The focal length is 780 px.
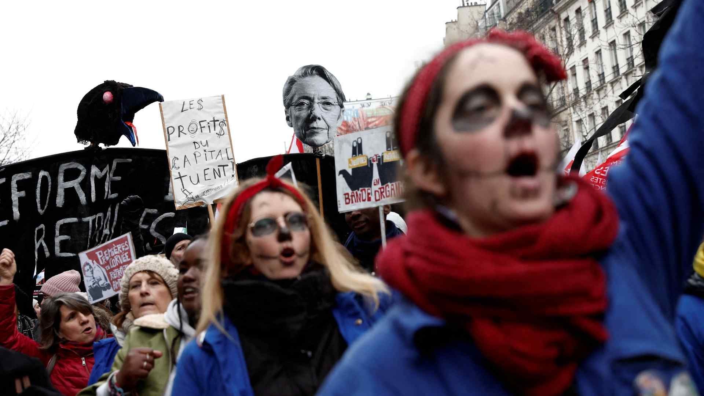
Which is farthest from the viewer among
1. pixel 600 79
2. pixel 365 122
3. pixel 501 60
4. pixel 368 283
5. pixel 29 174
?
pixel 600 79

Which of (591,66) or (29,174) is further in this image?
(591,66)

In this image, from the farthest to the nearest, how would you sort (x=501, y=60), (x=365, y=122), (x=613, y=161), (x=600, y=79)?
(x=600, y=79) > (x=365, y=122) > (x=613, y=161) > (x=501, y=60)

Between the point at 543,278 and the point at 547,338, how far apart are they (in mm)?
91

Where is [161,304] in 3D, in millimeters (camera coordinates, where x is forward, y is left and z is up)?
(4691, 1146, -641)

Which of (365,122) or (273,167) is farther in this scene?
(365,122)

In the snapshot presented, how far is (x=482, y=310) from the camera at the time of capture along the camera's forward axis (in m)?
1.24

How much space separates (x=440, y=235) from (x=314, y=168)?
794cm

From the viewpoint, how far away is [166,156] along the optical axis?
8812 millimetres

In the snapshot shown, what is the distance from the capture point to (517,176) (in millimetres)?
1332

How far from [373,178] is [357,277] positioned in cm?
410

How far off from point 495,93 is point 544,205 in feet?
0.73

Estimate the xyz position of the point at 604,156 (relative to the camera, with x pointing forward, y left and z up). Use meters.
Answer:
(40.59, -13.16, 2.15)

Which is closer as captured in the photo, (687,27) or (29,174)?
(687,27)

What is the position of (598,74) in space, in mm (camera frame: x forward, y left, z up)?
(39812, -12592, 6282)

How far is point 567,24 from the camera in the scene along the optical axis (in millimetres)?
44656

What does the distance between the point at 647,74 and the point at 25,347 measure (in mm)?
4777

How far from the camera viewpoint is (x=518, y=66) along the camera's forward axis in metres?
1.44

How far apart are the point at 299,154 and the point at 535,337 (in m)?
7.93

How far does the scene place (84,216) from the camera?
8.37 meters

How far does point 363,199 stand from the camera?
682cm

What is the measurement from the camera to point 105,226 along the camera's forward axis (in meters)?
8.39

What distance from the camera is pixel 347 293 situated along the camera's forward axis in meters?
2.78
